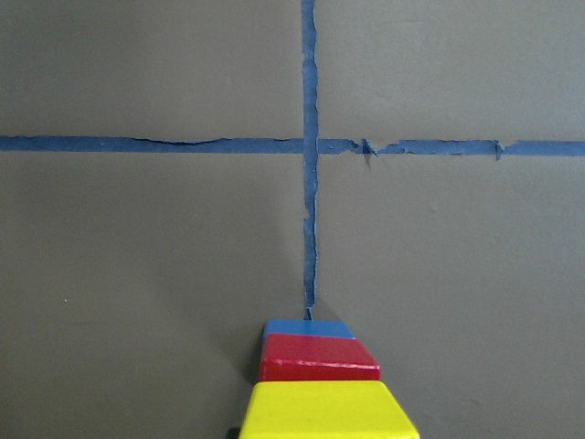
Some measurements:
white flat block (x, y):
White flat block not visible.
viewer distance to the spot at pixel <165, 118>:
280 mm.
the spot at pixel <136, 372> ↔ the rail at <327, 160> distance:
Not visible.
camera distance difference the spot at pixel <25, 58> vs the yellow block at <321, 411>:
131 mm.
